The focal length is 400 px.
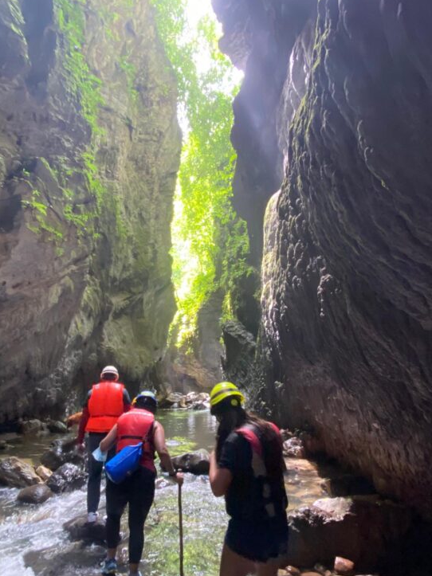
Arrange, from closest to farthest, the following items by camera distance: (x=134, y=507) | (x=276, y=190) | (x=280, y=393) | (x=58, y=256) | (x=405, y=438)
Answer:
(x=134, y=507), (x=405, y=438), (x=280, y=393), (x=58, y=256), (x=276, y=190)

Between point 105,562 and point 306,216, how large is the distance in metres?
5.02

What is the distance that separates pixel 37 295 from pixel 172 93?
15.1 metres

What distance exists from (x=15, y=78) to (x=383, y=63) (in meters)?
11.2

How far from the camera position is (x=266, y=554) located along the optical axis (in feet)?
8.32

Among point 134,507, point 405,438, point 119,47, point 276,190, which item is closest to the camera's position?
point 134,507

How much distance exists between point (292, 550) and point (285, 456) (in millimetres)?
5000

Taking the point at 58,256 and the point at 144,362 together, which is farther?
the point at 144,362

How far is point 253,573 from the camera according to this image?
2.59 m

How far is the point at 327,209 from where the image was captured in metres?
4.66

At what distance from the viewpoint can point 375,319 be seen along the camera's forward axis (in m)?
4.66

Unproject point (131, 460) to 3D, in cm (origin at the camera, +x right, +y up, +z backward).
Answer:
(-84, -173, -381)

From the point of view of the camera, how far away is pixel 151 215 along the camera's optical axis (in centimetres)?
2106

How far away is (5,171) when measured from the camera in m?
11.0

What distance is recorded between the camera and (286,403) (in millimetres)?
9365

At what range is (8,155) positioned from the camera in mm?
11180

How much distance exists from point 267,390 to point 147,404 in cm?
685

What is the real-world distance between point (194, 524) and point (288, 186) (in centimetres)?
580

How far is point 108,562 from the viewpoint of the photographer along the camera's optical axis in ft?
13.1

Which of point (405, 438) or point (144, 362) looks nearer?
point (405, 438)

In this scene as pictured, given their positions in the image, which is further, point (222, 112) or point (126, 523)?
point (222, 112)

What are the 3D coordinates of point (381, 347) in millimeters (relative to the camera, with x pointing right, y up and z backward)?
(1911, -720, -4780)

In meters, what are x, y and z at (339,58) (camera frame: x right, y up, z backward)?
(1.05, 1.94, -3.85)
